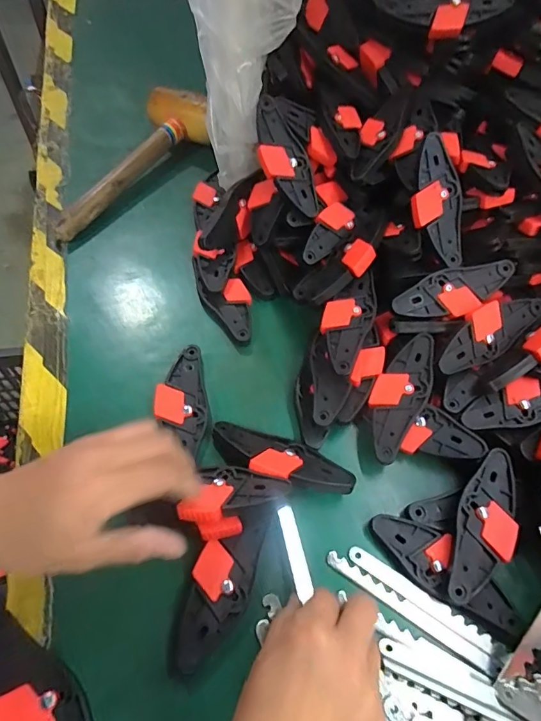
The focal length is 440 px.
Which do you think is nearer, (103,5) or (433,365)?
(433,365)

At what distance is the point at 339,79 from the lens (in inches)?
19.79

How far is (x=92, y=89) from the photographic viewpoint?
67.4 centimetres

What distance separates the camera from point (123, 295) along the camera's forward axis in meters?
0.47

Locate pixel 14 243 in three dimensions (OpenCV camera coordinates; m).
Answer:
(-0.866, -0.395, 1.487)

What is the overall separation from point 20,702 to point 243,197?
466 mm

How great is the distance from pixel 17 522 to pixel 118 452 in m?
0.07

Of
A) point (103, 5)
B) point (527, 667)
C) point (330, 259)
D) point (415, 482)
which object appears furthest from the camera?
point (103, 5)

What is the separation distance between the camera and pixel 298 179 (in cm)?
45.8

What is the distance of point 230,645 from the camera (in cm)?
31.5

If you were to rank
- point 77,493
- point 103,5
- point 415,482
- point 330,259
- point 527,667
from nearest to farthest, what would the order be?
1. point 77,493
2. point 527,667
3. point 415,482
4. point 330,259
5. point 103,5

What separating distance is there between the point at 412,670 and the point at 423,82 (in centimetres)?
57.3

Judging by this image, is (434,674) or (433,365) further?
(433,365)

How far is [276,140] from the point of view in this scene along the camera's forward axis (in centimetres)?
45.4

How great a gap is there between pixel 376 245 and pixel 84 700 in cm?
43.6

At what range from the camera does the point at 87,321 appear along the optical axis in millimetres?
458

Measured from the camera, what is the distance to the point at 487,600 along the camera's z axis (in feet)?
1.11

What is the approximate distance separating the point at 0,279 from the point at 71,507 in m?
1.45

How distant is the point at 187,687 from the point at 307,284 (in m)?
0.35

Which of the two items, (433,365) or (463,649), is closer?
(463,649)

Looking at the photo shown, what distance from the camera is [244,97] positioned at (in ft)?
1.46

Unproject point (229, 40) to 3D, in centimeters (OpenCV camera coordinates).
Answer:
(-3.8, -29.6, 40.6)

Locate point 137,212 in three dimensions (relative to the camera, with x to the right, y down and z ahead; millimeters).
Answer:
(-165, -184, 545)
